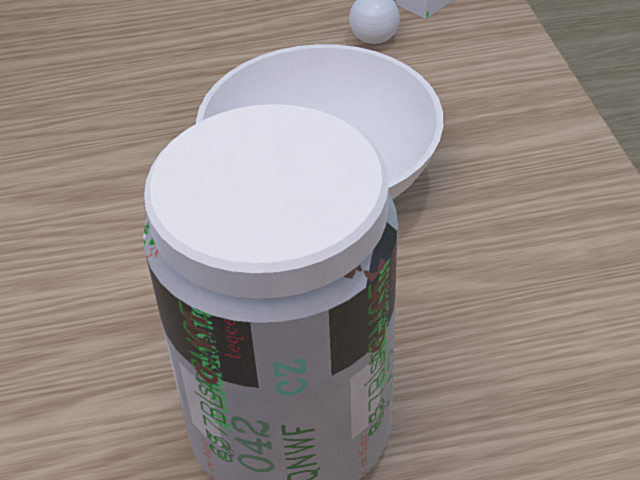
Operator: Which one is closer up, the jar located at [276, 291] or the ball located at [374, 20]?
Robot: the jar
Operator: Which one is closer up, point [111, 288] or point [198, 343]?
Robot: point [198, 343]
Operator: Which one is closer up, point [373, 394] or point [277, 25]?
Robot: point [373, 394]
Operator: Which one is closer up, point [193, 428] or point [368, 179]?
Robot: point [368, 179]
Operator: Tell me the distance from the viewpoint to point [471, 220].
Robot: 0.474 m
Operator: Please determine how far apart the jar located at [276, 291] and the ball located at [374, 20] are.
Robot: 0.305 m
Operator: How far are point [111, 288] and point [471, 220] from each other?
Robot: 0.171 m
